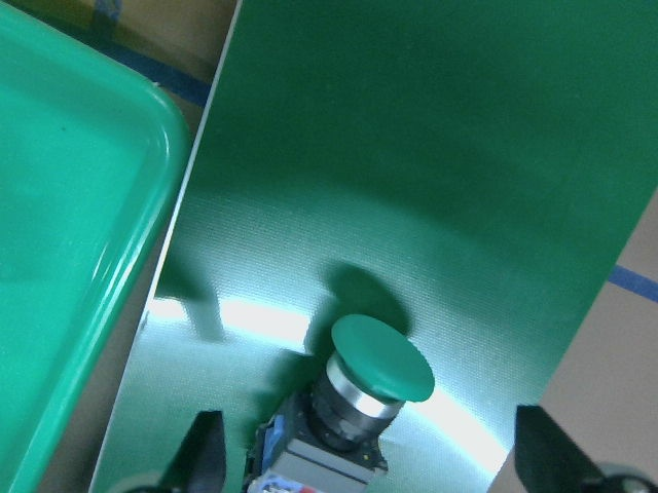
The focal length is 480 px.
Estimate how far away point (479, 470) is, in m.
0.190
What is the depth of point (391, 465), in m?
0.187
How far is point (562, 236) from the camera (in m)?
0.164
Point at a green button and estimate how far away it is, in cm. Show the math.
Pixel: (385, 364)
Edge pixels: (336, 321), (425, 399)
Apparent size = sqrt((425 - 336)^2 + (399 - 321)^2) = 118 px
Real size ≈ 3.8 cm
Depth = focal length * real size / apparent size = 480 * 3.8 / 118 = 15.5 cm
